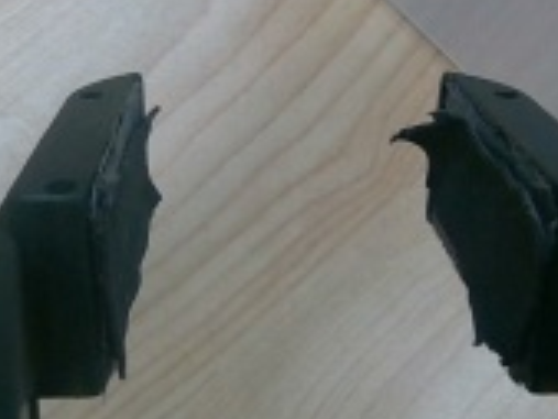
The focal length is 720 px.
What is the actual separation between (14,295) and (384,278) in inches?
5.07

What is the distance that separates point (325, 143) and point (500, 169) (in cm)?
10.0

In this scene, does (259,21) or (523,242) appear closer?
(523,242)

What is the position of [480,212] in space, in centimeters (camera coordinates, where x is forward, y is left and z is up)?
(10.0, -2.7, 0.0)

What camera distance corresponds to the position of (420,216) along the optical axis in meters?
0.190

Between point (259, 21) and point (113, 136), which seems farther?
point (259, 21)

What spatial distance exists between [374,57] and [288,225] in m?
0.053

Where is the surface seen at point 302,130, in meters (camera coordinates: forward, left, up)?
(0.190, -0.006, 0.021)

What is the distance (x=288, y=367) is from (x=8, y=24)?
0.117m

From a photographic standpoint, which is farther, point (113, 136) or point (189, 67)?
point (189, 67)

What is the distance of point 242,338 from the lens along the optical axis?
0.181 meters

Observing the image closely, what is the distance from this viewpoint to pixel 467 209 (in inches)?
4.08

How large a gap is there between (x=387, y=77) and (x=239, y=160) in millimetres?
47

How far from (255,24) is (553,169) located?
124 mm

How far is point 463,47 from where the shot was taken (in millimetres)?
194

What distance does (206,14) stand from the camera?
0.193 m

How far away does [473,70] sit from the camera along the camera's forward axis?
0.195 m

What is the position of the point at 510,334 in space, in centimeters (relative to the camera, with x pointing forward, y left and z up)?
(9.1, -2.8, -1.5)

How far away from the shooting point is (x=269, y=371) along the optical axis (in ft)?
0.591

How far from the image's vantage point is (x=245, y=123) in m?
0.189

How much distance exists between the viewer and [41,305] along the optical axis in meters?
0.082
